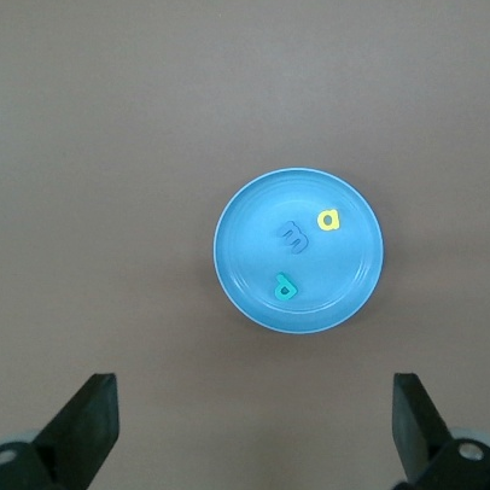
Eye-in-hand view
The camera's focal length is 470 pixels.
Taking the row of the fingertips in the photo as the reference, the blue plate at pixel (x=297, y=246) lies above it.
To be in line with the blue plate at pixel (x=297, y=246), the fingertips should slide 2 cm right.
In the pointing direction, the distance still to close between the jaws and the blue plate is 40 cm.
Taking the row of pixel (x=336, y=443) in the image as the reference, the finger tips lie above it.
